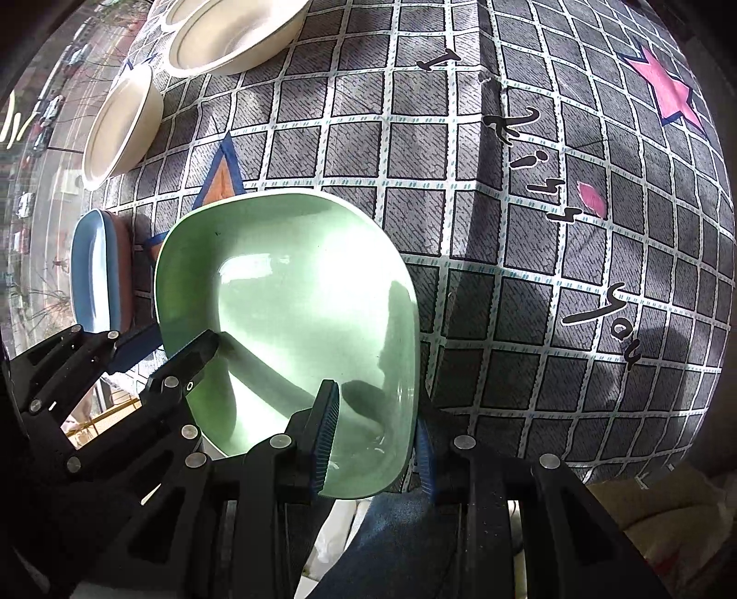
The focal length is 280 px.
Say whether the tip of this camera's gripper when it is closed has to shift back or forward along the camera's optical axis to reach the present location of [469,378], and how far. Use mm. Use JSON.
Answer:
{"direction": "forward", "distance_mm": 103}

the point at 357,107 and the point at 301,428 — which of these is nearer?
the point at 301,428

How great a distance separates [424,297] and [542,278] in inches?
4.16

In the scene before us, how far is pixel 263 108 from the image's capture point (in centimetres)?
23.1

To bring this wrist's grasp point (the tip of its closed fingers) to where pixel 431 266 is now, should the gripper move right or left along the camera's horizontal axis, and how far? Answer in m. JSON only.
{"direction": "right", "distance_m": 0.048}

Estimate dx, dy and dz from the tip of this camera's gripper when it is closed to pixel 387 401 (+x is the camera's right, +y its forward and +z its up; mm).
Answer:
(7, 6, -6)

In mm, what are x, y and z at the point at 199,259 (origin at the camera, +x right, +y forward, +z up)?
(-101, 144, 32)

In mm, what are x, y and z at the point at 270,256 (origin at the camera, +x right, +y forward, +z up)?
(-53, 142, 30)

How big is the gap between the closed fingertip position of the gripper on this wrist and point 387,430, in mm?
25

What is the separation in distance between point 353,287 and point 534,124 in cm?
23.6

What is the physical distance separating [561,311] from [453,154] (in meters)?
0.166

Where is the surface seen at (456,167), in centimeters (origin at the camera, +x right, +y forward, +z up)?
(7.2, 20.7, 12.3)

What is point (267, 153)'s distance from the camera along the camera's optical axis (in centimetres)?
23.7

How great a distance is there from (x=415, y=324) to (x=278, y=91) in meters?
0.295

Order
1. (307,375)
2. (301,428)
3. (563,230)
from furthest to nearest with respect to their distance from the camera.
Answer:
(563,230)
(307,375)
(301,428)

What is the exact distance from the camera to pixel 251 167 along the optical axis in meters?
0.243

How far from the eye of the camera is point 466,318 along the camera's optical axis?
8.89 inches

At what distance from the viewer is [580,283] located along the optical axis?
0.665 ft

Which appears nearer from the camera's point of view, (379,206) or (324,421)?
(324,421)

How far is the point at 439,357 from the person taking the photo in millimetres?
234

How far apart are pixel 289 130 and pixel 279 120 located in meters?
0.021

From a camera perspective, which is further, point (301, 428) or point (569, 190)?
point (569, 190)

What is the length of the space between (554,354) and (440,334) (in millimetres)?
111

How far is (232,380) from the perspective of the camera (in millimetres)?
161

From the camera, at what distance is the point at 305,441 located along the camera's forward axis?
0.081 metres

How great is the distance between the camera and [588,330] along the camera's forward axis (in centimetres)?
20.7

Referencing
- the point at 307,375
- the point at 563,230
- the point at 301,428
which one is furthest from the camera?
the point at 563,230
